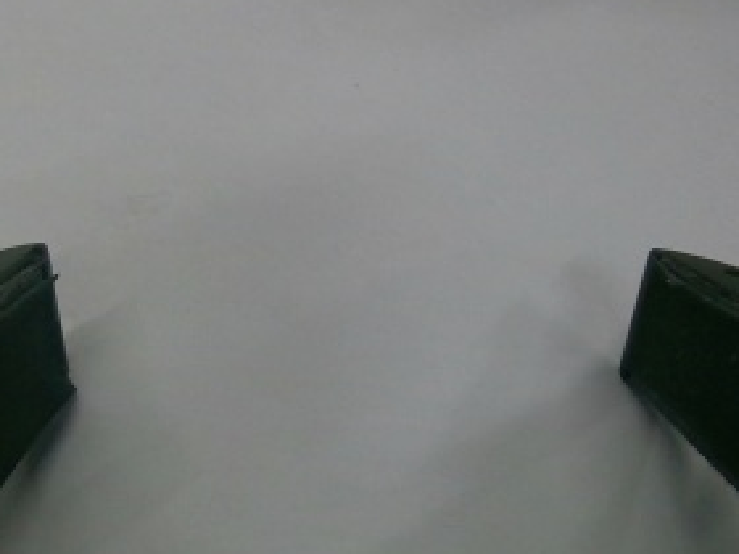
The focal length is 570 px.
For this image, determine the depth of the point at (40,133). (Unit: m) It's about 0.120 m away.
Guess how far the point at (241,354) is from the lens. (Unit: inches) Close to 3.9 in.
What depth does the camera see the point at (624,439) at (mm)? 101 mm from the camera.
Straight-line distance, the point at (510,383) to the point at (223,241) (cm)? My estimate is 6.0 cm.
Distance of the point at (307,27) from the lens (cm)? 14.9 cm or so.
